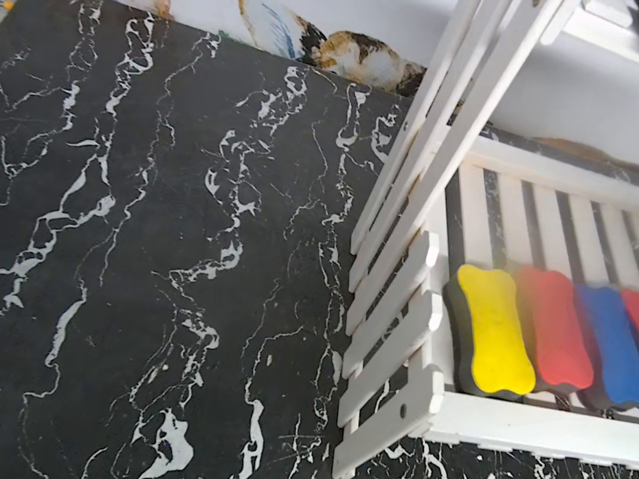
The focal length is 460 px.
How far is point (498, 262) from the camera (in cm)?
30.2
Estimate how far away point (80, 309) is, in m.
0.333
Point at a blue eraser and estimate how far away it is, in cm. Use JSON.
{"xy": [620, 391], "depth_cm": 25.4}
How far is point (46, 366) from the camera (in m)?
0.310
